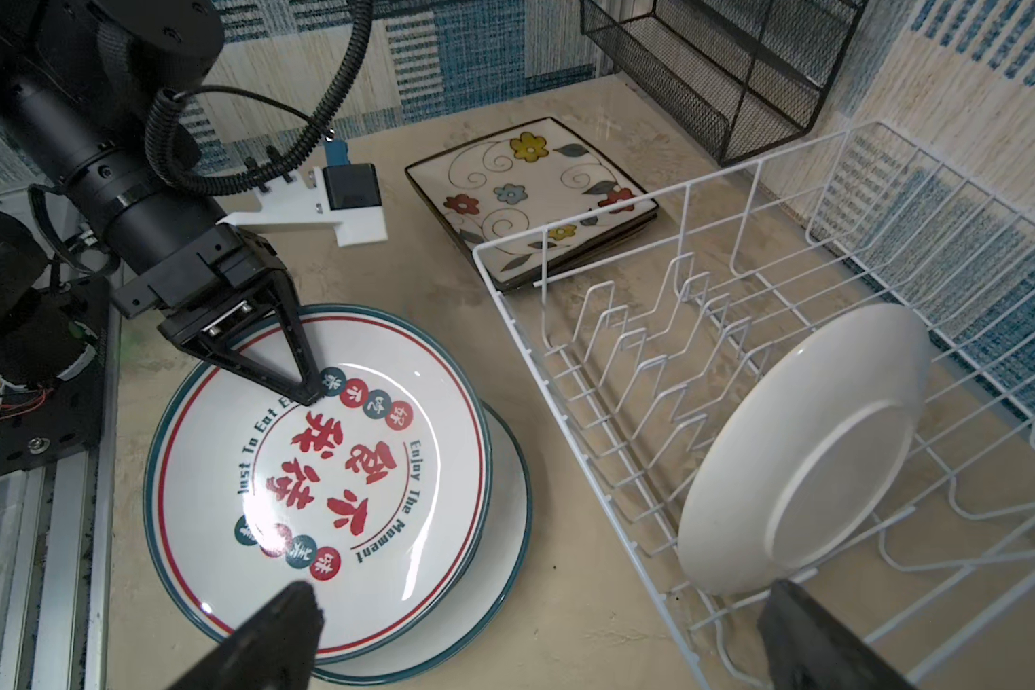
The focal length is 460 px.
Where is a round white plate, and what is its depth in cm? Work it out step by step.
Position in the image: (338, 495)
Edge pixels: (264, 388), (399, 634)
Apparent size = sqrt((399 - 264)^2 + (634 - 388)^2) = 281 px
True size: about 16.5 cm
Distance = focal length * true size / apparent size = 460 * 16.5 / 281 = 27.0 cm
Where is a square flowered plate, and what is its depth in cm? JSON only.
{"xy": [523, 178], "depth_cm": 53.6}
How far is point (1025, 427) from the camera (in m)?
0.407
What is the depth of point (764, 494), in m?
0.227
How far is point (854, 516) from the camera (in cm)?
28.9
